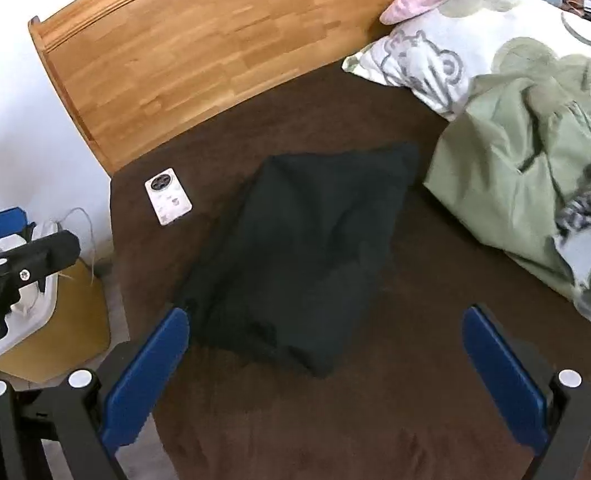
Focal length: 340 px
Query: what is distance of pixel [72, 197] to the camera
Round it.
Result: The camera is 98 cm from pixel [72, 197].
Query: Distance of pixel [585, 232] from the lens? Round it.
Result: I'd say 36 cm.
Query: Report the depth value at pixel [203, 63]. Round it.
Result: I'd say 76 cm.
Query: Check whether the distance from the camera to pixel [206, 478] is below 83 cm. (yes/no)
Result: yes
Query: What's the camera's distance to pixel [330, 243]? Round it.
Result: 48 cm or so.
